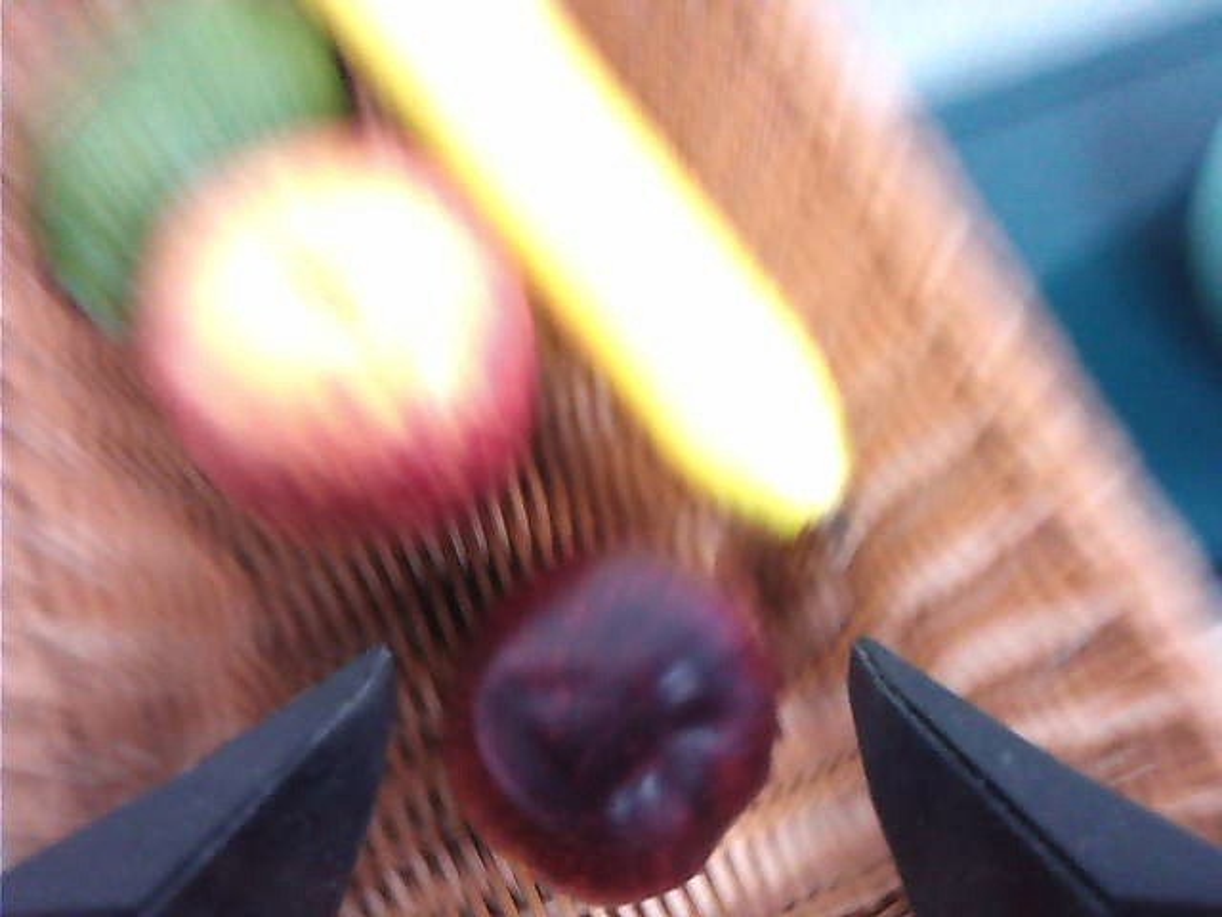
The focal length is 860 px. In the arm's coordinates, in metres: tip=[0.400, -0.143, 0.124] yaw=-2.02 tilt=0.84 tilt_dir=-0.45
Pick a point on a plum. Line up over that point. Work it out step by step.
Plum: pixel (623, 746)
Going straight down, the gripper lands at: (632, 693)
Gap right in the image ≈ -0.001 m
Gap up in the image ≈ -0.007 m
Image right, in the arm's axes = (cos(yaw), sin(yaw)) = (cos(-2.02), sin(-2.02)) = (-0.434, -0.901)
Image up, in the arm's axes = (-sin(yaw), cos(yaw)) = (0.901, -0.434)
Move = gap right * image right + gap up * image up = -0.001 * (-0.434, -0.901) + (-0.007) * (0.901, -0.434) = (-0.006, 0.004) m
New position = tip + move = (0.400, -0.143) + (-0.006, 0.004) = (0.394, -0.139) m
Distance to move = sqrt((-0.006)^2 + 0.004^2) = 0.007 m
Lined up before moving (within 0.02 m)? 0.007 < 0.02, so yes
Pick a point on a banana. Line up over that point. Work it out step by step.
Banana: pixel (631, 266)
Going straight down, the gripper lands at: (632, 693)
Gap right in the image ≈ 0.000 m
Gap up in the image ≈ 0.093 m
Image right, in the arm's axes = (cos(yaw), sin(yaw)) = (cos(-2.02), sin(-2.02)) = (-0.434, -0.901)
Image up, in the arm's axes = (-sin(yaw), cos(yaw)) = (0.901, -0.434)
Move = gap right * image right + gap up * image up = 0.000 * (-0.434, -0.901) + 0.093 * (0.901, -0.434) = (0.084, -0.040) m
New position = tip + move = (0.400, -0.143) + (0.084, -0.040) = (0.484, -0.183) m
Distance to move = sqrt(0.084^2 + (-0.040)^2) = 0.093 m
Lined up before moving (within 0.02 m)? 0.093 >= 0.02, so no
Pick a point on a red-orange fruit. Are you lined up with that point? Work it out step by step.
Red-orange fruit: pixel (333, 335)
Going straight down, the gripper lands at: (632, 693)
Gap right in the image ≈ -0.051 m
Gap up in the image ≈ 0.058 m
Image right, in the arm's axes = (cos(yaw), sin(yaw)) = (cos(-2.02), sin(-2.02)) = (-0.434, -0.901)
Image up, in the arm's axes = (-sin(yaw), cos(yaw)) = (0.901, -0.434)
Move = gap right * image right + gap up * image up = -0.051 * (-0.434, -0.901) + 0.058 * (0.901, -0.434) = (0.074, 0.021) m
New position = tip + move = (0.400, -0.143) + (0.074, 0.021) = (0.474, -0.122) m
Distance to move = sqrt(0.074^2 + 0.021^2) = 0.077 m
Lined up (within 0.02 m)? 0.077 >= 0.02, so no
